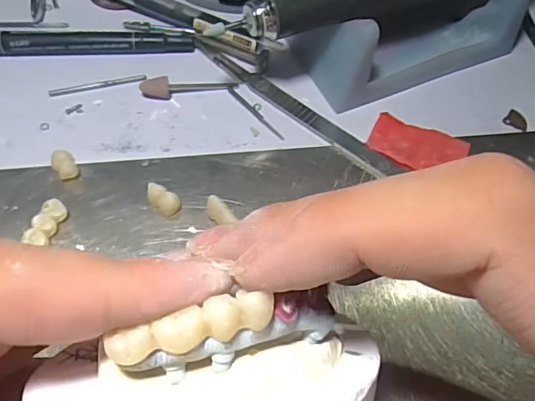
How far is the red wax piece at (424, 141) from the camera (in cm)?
22.2
